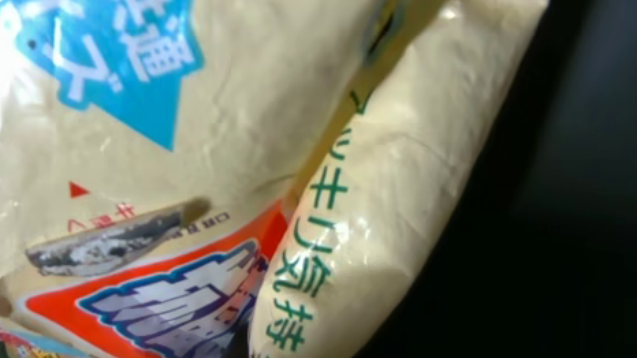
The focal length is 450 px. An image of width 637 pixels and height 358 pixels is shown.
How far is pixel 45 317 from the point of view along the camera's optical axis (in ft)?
0.26

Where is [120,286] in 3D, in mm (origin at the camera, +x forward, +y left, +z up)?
(74, 35, -19)

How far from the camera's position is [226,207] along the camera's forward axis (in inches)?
2.59

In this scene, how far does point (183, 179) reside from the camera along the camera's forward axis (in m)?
0.06

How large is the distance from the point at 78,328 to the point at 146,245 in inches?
1.09

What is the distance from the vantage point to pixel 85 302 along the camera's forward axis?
77mm

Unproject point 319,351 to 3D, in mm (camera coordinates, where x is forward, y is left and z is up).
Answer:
(60, 0, -24)

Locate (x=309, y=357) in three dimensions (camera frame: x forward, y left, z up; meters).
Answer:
(0.060, 0.001, -0.024)

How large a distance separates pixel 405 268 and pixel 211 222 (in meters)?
0.03

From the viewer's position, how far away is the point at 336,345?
0.06 metres

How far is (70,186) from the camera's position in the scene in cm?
6.4

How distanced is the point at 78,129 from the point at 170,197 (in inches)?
0.63

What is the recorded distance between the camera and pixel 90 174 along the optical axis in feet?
0.21

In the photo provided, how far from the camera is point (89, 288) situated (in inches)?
2.96

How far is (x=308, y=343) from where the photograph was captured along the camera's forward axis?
5.9cm

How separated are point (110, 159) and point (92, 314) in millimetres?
35
